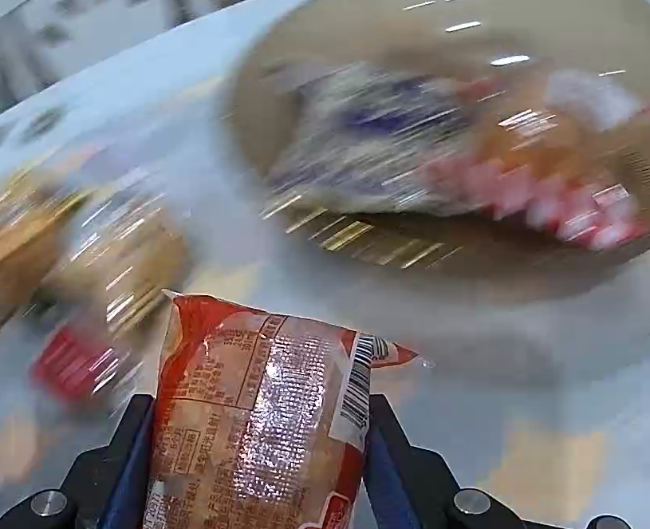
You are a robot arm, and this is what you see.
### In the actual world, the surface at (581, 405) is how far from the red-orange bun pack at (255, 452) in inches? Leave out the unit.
6.0

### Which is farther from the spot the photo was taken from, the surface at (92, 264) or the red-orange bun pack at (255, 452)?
surface at (92, 264)

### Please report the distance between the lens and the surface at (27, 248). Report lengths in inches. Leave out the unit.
9.8

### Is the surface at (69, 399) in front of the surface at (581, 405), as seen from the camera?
no

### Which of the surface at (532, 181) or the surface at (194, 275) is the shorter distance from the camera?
surface at (532, 181)

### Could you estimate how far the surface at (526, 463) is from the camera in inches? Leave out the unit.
6.7

